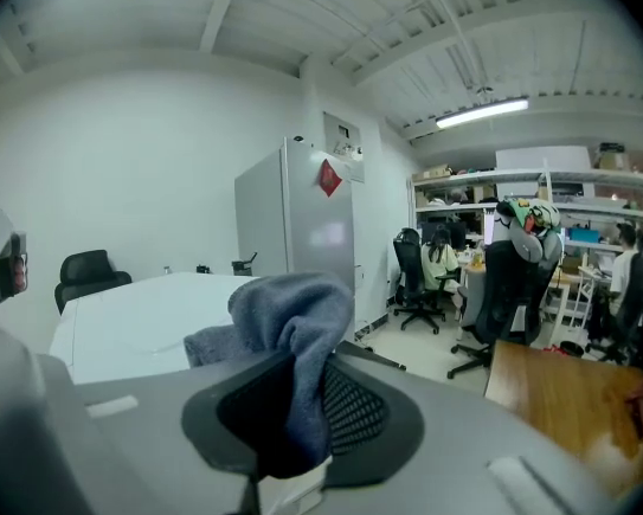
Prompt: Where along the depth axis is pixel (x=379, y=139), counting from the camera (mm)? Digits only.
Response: 1817

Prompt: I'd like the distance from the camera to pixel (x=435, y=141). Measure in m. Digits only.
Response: 2.576

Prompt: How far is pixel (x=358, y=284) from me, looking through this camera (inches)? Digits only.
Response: 65.1

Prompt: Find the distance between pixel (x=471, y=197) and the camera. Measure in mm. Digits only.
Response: 2468

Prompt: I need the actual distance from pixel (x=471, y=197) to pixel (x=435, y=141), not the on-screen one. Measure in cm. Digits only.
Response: 114.6

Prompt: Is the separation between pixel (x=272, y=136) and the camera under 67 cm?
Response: no

